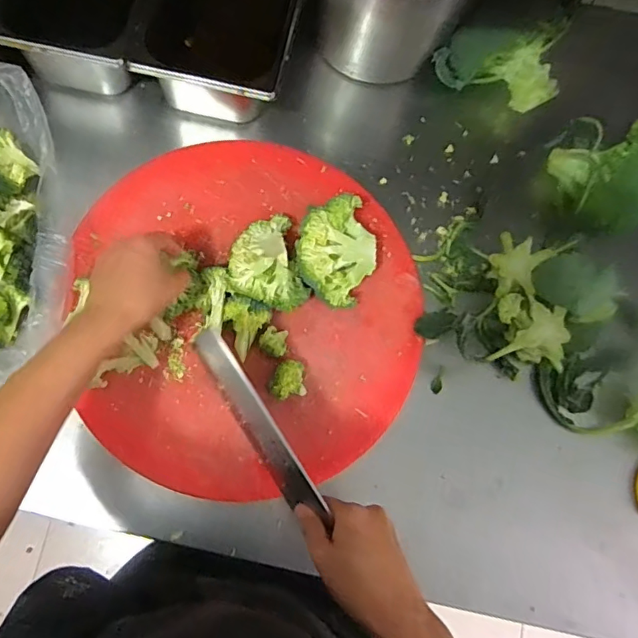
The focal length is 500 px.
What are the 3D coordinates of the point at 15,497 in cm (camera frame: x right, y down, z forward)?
(-21.2, 12.5, 32.3)

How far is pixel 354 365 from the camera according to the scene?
56.0 cm

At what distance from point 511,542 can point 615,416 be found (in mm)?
176

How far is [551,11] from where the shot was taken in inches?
23.32

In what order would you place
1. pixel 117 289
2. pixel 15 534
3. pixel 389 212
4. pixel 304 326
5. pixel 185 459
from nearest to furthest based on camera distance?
pixel 117 289
pixel 185 459
pixel 304 326
pixel 389 212
pixel 15 534

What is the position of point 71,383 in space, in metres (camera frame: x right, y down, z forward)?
(-0.189, 0.049, 0.358)

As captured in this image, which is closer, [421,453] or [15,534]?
[421,453]

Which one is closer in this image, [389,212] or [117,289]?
[117,289]

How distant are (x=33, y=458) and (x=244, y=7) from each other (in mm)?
616

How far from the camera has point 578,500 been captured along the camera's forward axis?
1.896 feet

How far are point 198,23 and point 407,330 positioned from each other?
18.98 inches

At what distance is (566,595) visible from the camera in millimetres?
552

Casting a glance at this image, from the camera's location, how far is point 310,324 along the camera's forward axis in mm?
564

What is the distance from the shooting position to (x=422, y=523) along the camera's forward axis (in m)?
0.553

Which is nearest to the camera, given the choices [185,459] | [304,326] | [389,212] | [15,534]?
[185,459]

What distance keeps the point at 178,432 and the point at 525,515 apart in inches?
14.77

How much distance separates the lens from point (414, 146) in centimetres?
64.8

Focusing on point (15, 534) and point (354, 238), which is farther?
point (15, 534)

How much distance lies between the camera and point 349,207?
0.543 m

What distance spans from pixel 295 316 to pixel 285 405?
0.325 ft

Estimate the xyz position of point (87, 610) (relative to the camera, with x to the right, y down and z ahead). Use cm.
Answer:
(-18.5, 23.2, 37.8)

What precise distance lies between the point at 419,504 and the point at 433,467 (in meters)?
0.041

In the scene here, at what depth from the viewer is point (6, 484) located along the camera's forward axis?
0.313m
